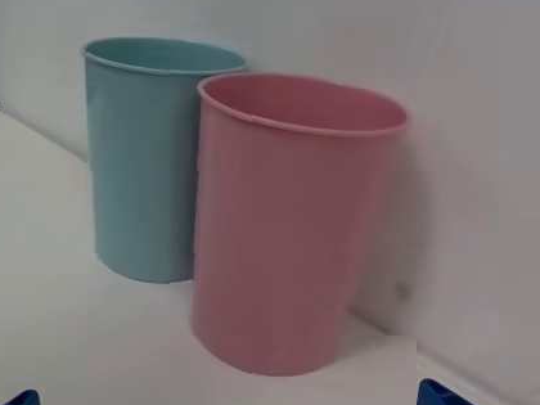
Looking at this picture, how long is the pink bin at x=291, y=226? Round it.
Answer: 26 cm
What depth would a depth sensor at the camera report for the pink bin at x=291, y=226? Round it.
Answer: 37 cm
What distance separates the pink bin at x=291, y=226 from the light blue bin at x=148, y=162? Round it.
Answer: 17 cm
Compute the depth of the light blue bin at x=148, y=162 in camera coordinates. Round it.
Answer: 47 cm
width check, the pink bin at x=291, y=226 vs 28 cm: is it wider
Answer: no
